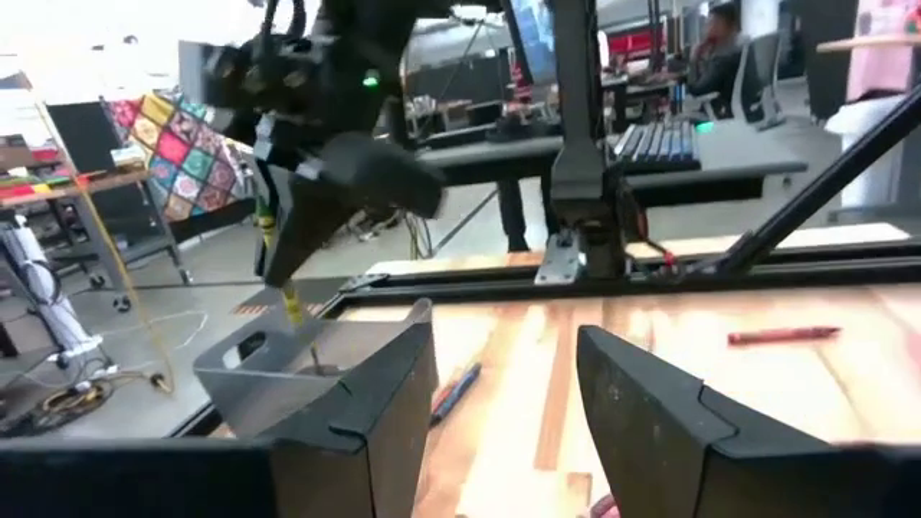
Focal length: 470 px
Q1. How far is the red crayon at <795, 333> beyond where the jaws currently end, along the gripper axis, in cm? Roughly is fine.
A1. Around 28 centimetres.

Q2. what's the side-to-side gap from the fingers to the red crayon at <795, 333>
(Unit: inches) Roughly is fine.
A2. 11 inches to the right.

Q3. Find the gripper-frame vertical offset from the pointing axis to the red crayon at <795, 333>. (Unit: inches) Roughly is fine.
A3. 6 inches down.

